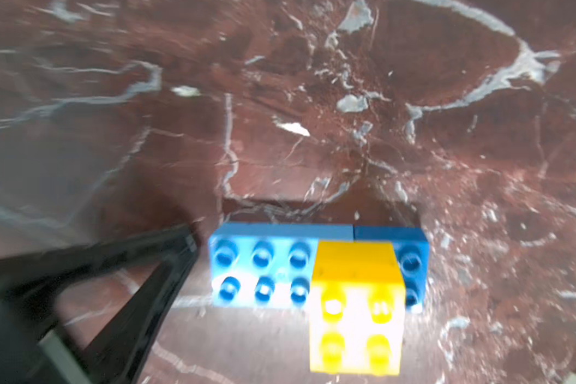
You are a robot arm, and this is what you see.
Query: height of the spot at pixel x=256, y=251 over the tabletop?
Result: Its height is 23 millimeters.
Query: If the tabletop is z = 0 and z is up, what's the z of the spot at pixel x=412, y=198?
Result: Its height is 0 millimeters.
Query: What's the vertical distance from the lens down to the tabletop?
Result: It's 168 millimeters up.
